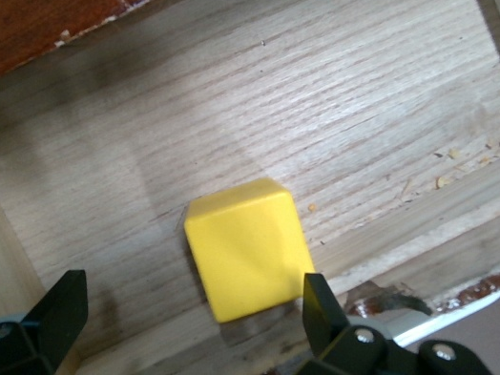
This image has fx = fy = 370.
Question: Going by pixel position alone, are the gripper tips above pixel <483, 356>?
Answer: Yes.

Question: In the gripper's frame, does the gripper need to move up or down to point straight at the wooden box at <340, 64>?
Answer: up

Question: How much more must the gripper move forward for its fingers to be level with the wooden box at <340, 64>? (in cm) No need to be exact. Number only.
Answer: 5

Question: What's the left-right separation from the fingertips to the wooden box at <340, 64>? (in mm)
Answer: 77 to the right

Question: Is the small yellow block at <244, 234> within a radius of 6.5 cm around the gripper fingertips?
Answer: Yes.

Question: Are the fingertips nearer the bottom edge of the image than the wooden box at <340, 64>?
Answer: Yes.

